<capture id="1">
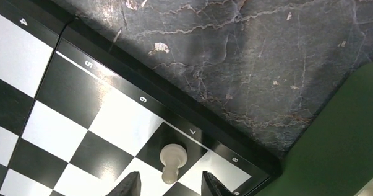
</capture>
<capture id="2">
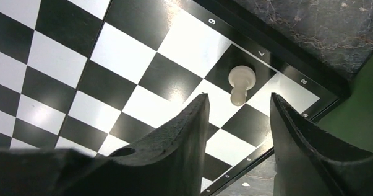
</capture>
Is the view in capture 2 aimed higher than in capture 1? no
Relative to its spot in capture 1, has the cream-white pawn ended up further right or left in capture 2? right
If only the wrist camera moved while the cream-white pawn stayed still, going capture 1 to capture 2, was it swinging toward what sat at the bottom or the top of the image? the bottom
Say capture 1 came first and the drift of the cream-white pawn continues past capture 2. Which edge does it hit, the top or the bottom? the top
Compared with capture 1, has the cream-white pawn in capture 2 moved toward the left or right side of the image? right
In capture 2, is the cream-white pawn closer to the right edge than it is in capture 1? yes
